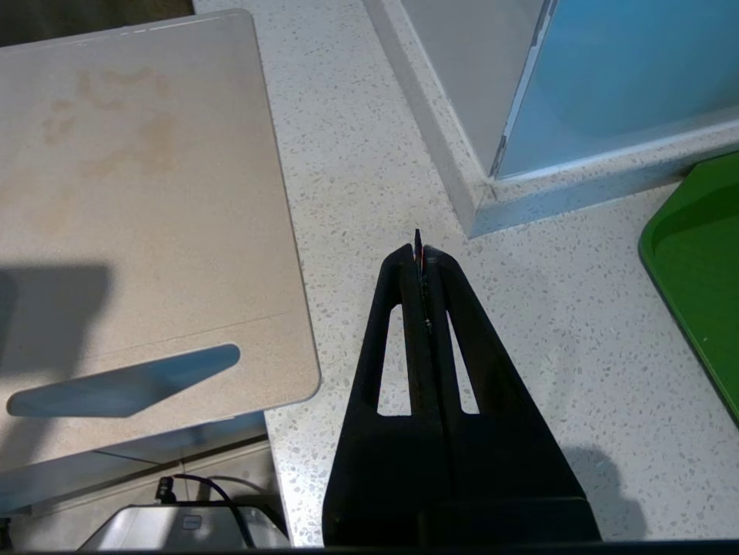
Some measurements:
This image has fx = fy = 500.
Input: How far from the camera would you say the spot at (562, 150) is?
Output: It's 33.0 cm away.
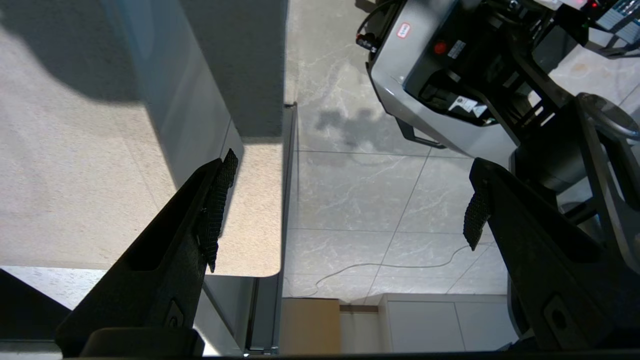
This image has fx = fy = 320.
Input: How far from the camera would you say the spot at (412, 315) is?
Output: It's 230.3 cm away.
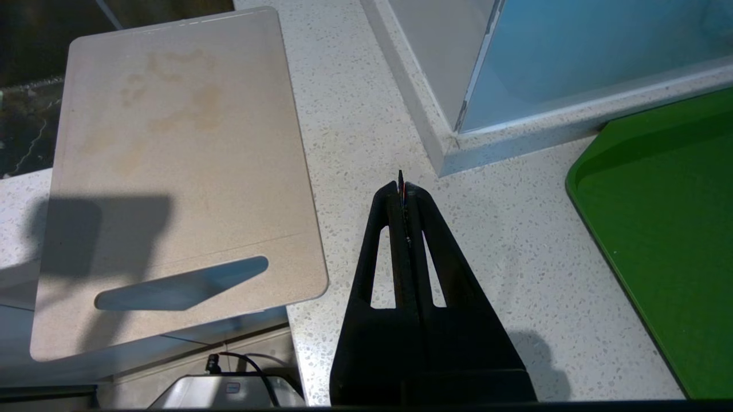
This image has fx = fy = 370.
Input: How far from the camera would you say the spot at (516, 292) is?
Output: It's 31.5 cm away.
